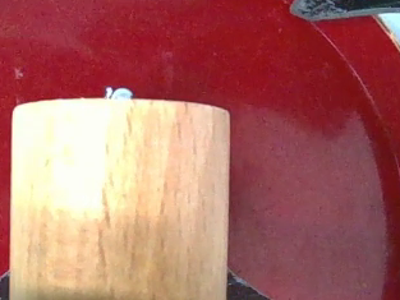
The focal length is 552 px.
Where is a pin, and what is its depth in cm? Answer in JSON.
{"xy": [119, 229], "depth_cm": 7.6}
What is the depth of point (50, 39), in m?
0.232
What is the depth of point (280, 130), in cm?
26.0
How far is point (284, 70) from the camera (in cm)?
26.0
